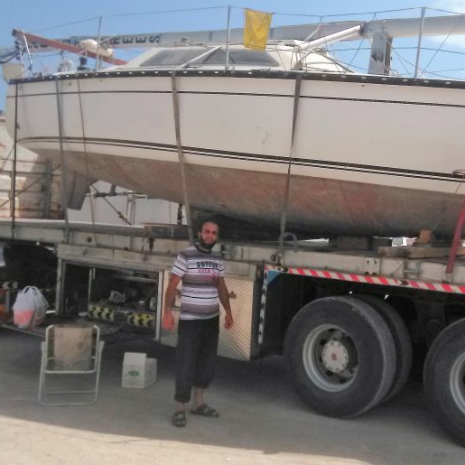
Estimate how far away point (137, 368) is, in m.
5.59
